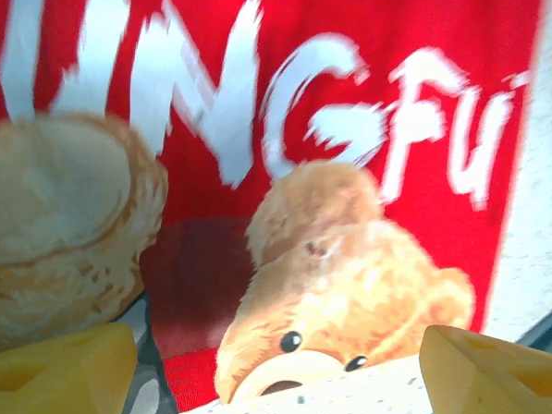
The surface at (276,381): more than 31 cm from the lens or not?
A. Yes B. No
B. No
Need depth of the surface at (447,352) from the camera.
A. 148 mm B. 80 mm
B. 80 mm
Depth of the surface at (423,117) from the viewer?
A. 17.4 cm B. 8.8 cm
A. 17.4 cm
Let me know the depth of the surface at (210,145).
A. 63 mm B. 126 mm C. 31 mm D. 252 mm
B. 126 mm
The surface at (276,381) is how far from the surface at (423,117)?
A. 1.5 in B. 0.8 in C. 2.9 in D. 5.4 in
D. 5.4 in
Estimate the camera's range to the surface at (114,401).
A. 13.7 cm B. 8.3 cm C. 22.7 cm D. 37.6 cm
B. 8.3 cm
